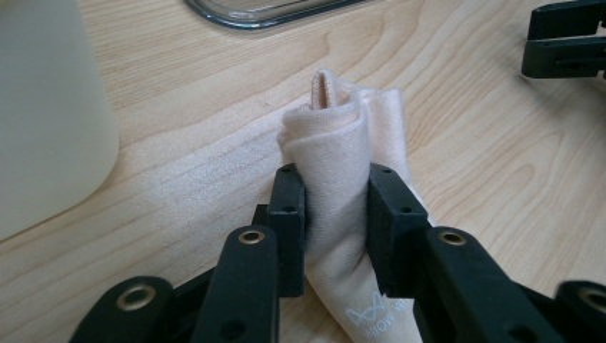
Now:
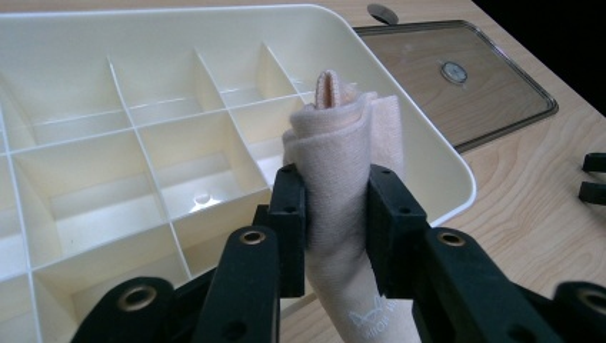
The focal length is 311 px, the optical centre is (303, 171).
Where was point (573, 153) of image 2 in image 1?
[511, 19]
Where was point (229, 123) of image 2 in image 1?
out of view
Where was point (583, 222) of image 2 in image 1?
[523, 115]
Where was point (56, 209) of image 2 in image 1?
out of view
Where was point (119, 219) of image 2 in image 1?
out of view
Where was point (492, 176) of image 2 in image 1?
[366, 55]
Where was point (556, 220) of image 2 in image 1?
[479, 118]
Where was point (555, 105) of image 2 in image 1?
out of view
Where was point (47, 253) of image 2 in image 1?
out of view
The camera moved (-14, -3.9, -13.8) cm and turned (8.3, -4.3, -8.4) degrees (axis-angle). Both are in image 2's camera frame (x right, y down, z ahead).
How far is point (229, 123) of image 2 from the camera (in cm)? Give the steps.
Same point in image 1: out of view, so can't triangulate
Depth by eye ≈ 20.8 cm
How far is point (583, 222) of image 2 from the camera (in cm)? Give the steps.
Same point in image 1: (523, 115)
Lens distortion: small
Corrected for the turn = (523, 115) rotated by (-8.3, 4.3, 8.4) degrees = (561, 195)
Parallax in y = 195 - 222 = -27 px
Pixels from centre = 195 - 171 = 24 px
Depth = (focal length · move down - pixels from centre · move ahead) / parallax = (311 · (-3.9) - 24 · (-13.8)) / (-27) = (-1212.9 - (-331.2)) / (-27) = -881.7 / (-27) = 32.7 cm
